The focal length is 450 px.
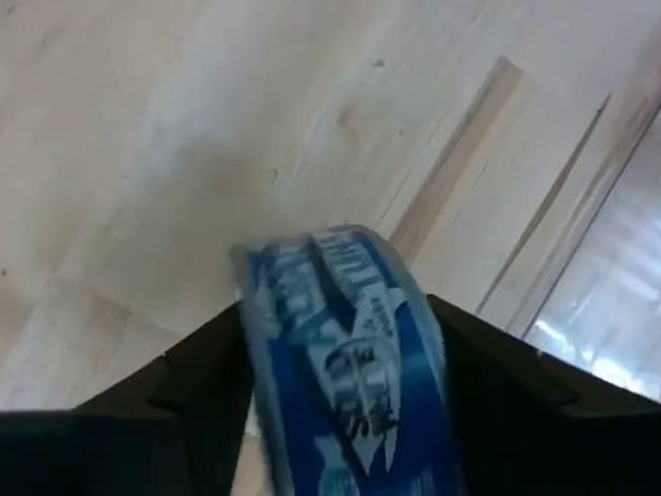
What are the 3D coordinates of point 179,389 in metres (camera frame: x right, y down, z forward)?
(-0.021, 0.020, 0.062)

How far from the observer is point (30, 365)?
0.133 metres

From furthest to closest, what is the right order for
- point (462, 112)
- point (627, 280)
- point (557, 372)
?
1. point (627, 280)
2. point (462, 112)
3. point (557, 372)

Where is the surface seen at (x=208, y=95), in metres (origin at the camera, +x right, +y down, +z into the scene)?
(-0.037, -0.046, 0.133)

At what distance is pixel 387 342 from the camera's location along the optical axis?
75mm

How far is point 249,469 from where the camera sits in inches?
6.12

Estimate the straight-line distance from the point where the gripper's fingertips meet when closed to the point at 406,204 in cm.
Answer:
5.9

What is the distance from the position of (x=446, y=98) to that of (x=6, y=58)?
0.133 metres

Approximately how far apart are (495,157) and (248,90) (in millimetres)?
87

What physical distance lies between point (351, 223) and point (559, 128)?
83mm

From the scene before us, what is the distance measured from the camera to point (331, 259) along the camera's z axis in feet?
0.284

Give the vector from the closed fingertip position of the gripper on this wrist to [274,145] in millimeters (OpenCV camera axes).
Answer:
(-21, -50, 30)

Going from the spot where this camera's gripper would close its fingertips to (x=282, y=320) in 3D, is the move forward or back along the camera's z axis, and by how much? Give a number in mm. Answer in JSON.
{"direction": "back", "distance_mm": 33}

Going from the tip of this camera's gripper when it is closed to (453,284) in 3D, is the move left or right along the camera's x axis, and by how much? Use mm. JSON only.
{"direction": "right", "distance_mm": 40}

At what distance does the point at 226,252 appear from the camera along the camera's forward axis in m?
0.142

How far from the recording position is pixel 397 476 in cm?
7.2

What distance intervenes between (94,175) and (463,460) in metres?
0.121

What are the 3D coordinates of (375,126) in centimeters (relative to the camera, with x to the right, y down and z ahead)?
(1.4, -4.0, 14.7)

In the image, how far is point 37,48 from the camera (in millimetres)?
120

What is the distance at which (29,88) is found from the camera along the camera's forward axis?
12.1 cm

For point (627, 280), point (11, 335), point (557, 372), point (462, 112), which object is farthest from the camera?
point (627, 280)

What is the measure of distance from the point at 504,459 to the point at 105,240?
119 millimetres

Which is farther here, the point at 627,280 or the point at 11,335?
the point at 627,280

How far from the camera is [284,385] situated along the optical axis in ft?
0.237

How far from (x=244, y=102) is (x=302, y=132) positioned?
0.066 ft

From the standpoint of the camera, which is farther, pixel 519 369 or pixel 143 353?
pixel 143 353

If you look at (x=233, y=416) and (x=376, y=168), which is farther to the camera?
(x=376, y=168)
